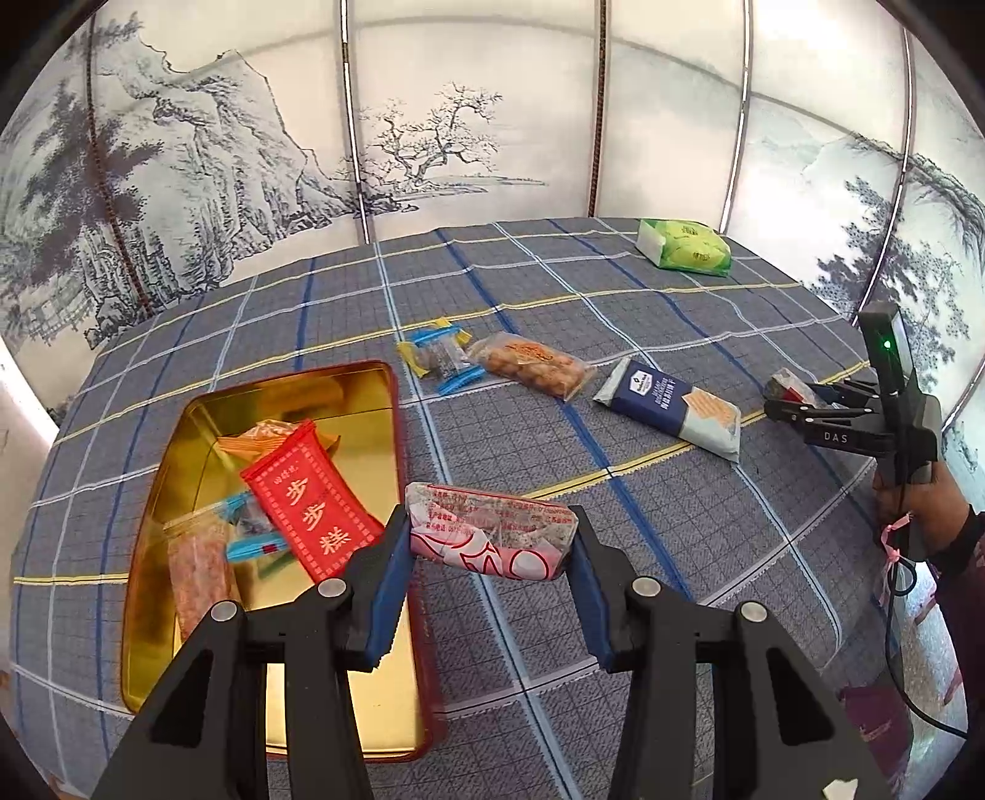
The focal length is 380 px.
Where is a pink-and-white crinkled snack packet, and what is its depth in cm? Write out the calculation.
Pixel: (466, 528)
Edge pixels: (480, 572), (494, 493)
Apparent size = √((494 - 480)² + (572 - 493)²) = 80 px
Real size ≈ 2.5 cm
Distance from the camera = focal length · real size / apparent size = 380 · 2.5 / 80 = 11.9 cm
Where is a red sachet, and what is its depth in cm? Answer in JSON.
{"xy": [299, 487], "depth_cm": 20.5}
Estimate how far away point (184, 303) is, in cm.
47.6
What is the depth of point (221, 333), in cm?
38.8
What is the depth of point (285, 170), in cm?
49.7
